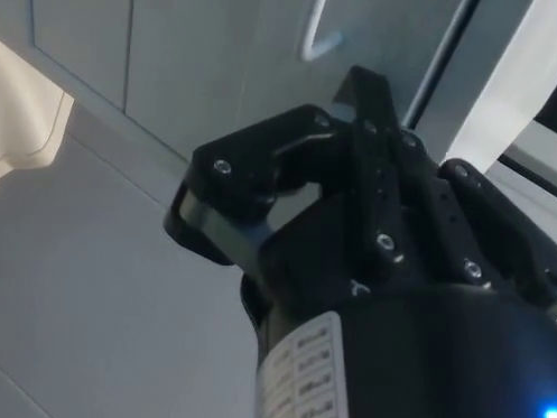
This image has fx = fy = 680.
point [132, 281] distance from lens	49.1 inches.
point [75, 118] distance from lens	53.2 inches.
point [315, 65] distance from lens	11.1 inches.
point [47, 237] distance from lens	51.0 inches.
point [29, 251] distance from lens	50.8 inches.
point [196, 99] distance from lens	13.6 inches.
